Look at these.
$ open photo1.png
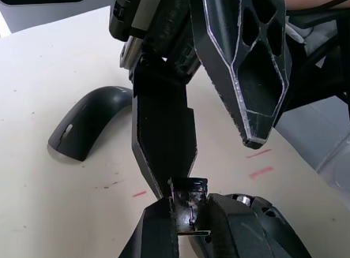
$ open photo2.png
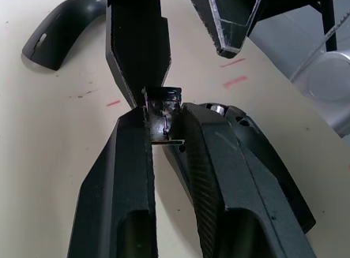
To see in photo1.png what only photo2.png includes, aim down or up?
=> down
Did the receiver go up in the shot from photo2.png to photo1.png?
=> no
